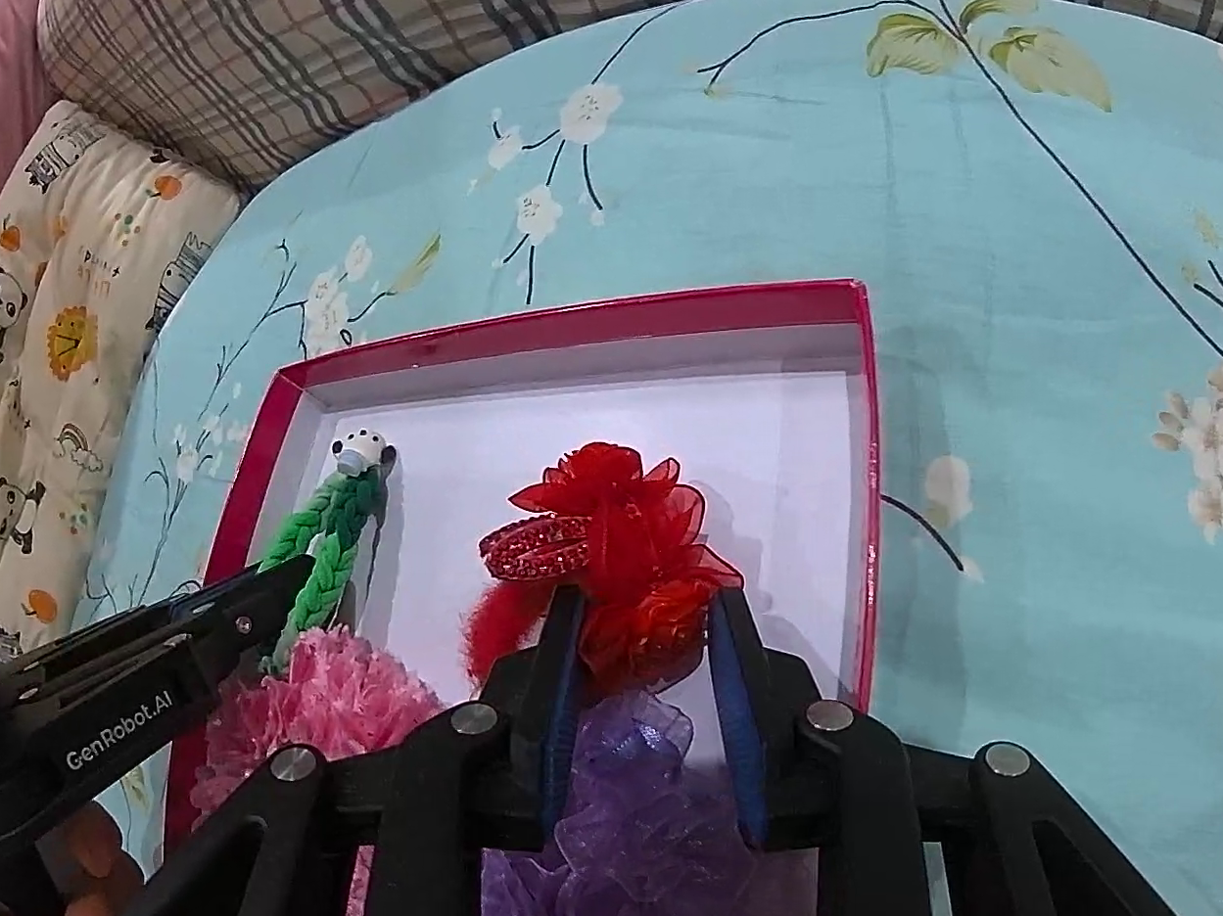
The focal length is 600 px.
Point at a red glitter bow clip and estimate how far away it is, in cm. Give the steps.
Position in the image: (617, 529)
Opposite edges: (482, 557), (741, 580)
Size in pixels = sqrt((741 - 482)^2 + (580 - 557)^2) = 260 px
Physical size ≈ 5.4 cm
Depth = focal length * physical size / size in pixels = 600 * 5.4 / 260 = 12.5 cm
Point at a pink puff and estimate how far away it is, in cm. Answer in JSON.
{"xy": [345, 698], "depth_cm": 13.0}
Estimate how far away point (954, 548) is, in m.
0.120
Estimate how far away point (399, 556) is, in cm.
17.5
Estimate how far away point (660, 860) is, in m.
0.088
